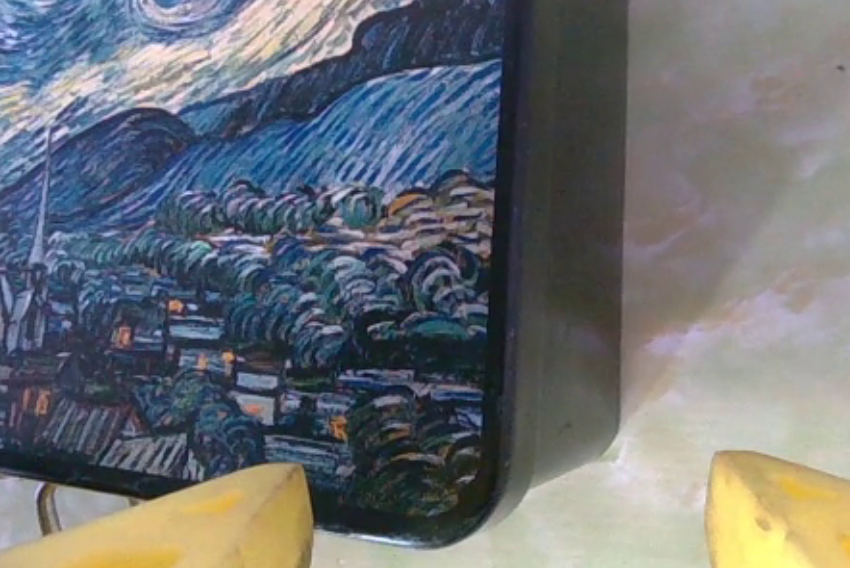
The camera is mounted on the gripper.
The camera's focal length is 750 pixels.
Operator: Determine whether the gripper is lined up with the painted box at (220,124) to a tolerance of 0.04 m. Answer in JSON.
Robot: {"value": false}
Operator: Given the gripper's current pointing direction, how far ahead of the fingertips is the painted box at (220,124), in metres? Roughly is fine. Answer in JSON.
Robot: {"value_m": 0.06}
